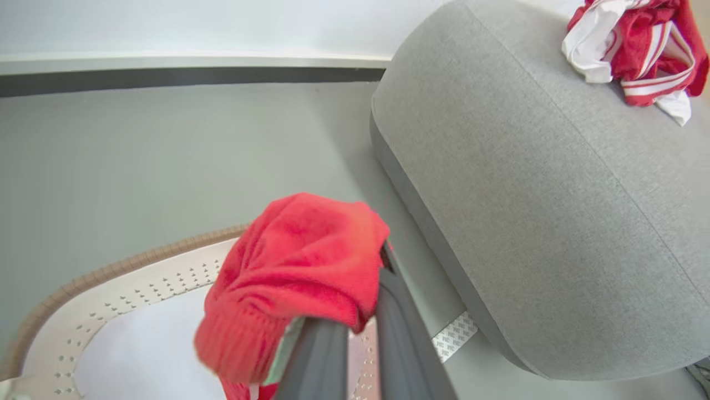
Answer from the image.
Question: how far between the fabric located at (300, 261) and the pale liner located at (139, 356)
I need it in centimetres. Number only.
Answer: 31

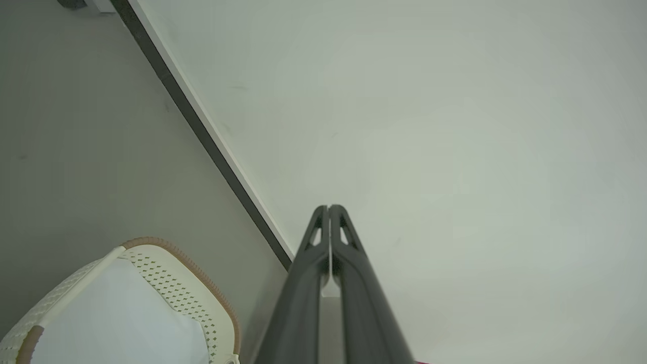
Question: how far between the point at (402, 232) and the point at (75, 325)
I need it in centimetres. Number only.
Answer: 77

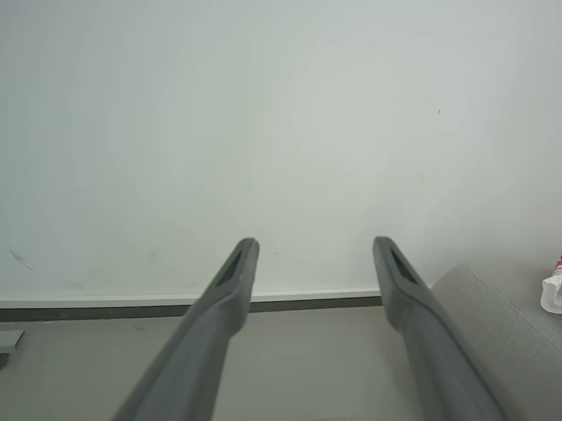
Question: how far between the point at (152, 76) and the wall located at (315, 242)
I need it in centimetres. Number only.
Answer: 49

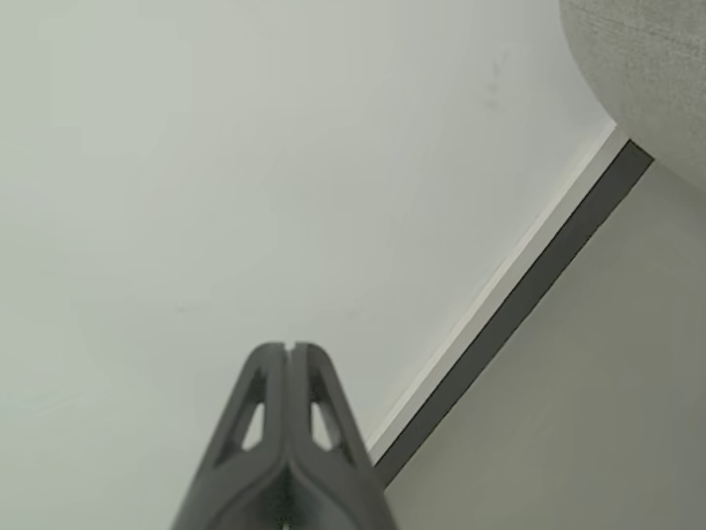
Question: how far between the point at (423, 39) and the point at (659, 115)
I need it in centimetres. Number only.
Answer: 34

